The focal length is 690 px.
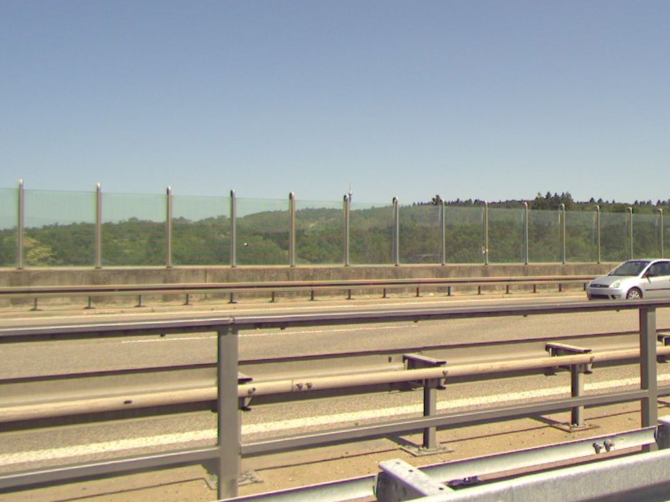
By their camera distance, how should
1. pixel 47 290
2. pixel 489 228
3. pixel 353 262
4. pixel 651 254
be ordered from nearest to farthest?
pixel 47 290, pixel 353 262, pixel 489 228, pixel 651 254

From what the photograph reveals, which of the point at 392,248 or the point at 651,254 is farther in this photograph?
the point at 651,254

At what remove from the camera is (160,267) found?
23.0m

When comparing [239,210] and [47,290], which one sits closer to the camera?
[47,290]

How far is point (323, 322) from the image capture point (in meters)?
15.1

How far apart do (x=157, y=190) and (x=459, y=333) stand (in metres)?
13.6

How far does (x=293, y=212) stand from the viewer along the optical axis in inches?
971

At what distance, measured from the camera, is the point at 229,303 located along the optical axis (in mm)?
21725

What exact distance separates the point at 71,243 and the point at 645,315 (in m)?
16.6

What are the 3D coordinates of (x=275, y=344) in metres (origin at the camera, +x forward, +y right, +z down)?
(11.18, -0.88, 1.42)

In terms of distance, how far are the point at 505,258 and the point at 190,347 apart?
61.6 ft

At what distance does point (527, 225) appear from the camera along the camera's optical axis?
28001mm

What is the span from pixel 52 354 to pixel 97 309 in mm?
9577

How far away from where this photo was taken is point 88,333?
1380 centimetres

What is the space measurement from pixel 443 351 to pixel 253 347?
307cm

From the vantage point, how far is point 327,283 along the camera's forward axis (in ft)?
77.6

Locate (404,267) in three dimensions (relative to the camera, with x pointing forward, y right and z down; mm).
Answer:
(26001, 2656, 615)

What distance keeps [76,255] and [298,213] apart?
6946mm

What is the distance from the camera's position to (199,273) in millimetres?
23402

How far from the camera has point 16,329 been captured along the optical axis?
48.8 ft

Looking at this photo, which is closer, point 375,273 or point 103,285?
point 103,285

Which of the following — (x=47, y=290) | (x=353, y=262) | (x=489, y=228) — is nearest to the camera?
(x=47, y=290)

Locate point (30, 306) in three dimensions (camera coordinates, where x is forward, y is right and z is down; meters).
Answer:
(20.49, -8.08, 1.44)
